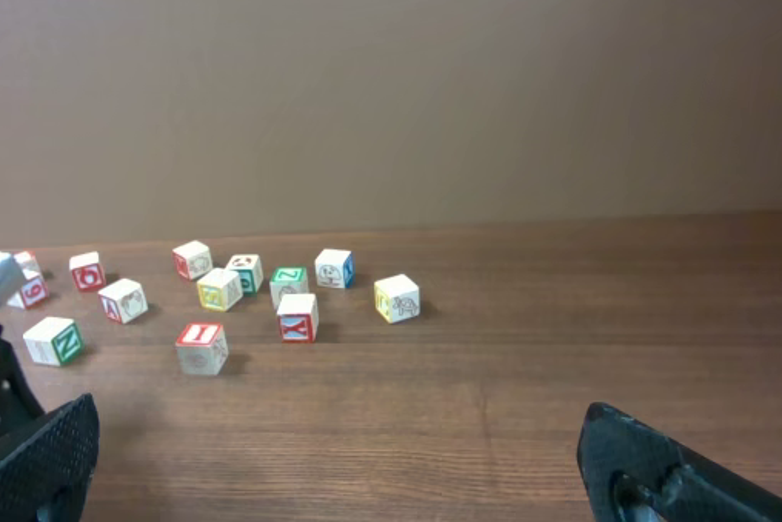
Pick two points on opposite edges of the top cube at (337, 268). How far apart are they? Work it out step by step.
True span ≈ 3.9 cm
Endpoints: (316, 268), (354, 268)
Span in pixels = 354 - 316 = 38 px
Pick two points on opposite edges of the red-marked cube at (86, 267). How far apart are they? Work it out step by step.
True span ≈ 4.2 cm
Endpoints: (82, 254), (93, 291)
Span in pixels = sqrt((93 - 82)^2 + (291 - 254)^2) = 39 px
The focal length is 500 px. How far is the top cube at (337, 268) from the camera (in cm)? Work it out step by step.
Distance = focal length * true span / span in pixels = 500 * 3.9 / 38 = 51.3 cm
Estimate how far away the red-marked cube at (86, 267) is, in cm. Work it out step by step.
Distance = focal length * true span / span in pixels = 500 * 4.2 / 39 = 53.8 cm
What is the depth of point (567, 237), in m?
0.572
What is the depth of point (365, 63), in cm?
55.5
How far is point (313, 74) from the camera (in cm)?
56.4
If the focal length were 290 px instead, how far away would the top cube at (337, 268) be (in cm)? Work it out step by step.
Distance = focal length * true span / span in pixels = 290 * 3.9 / 38 = 29.8 cm
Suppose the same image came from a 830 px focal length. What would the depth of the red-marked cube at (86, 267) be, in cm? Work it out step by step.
Distance = focal length * true span / span in pixels = 830 * 4.2 / 39 = 89.4 cm
